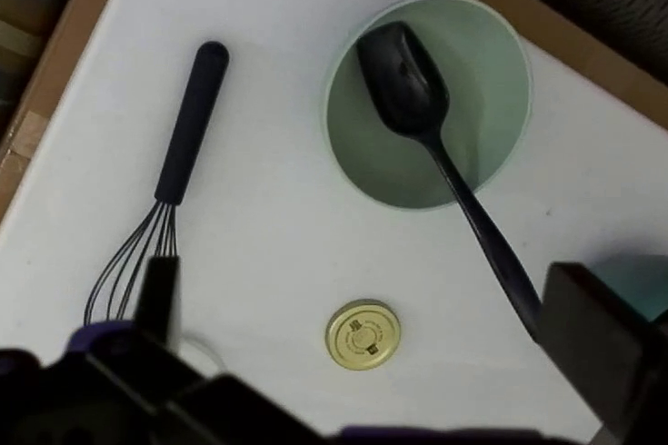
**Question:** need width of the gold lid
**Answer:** ~64 mm

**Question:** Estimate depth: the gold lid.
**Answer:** ~577 mm

